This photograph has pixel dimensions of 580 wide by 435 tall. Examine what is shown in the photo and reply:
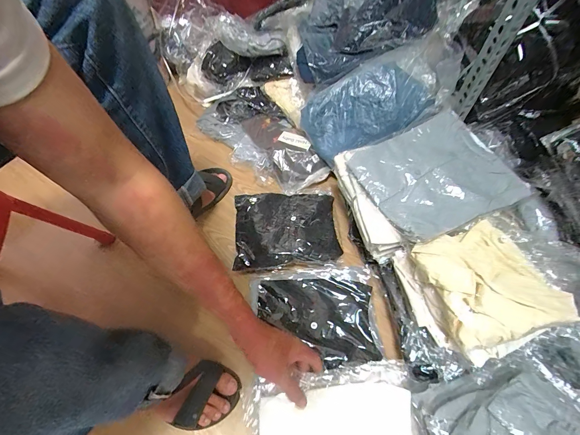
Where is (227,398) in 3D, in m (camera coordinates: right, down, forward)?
(-0.111, 0.322, 0.514)

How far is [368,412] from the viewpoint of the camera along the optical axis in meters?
0.455

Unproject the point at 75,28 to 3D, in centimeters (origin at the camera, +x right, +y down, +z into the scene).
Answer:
(-24.7, -21.7, 33.2)

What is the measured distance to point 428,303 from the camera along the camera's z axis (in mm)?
484

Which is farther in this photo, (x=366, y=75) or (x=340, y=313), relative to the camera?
(x=366, y=75)

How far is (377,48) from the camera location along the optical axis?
0.730 metres

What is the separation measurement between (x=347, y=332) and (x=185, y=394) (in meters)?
0.305

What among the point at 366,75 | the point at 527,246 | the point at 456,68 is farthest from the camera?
the point at 366,75

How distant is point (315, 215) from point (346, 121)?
26.3 centimetres

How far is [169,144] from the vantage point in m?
0.510

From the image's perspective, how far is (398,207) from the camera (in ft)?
1.777

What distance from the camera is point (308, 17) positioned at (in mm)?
781

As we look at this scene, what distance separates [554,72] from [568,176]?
20.1 centimetres

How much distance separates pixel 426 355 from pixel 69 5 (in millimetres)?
681

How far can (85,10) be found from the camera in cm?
32.7

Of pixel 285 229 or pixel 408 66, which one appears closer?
pixel 285 229

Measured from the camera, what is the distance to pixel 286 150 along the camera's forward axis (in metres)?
0.753

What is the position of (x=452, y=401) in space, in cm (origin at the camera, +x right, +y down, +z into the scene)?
(24.4, 27.6, 43.2)

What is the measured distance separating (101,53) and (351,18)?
62.5 cm

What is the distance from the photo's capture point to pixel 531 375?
1.454 ft

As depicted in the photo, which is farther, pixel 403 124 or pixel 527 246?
pixel 403 124

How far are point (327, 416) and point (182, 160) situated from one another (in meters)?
0.507

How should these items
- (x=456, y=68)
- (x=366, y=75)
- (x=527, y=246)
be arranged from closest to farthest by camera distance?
(x=527, y=246) < (x=456, y=68) < (x=366, y=75)
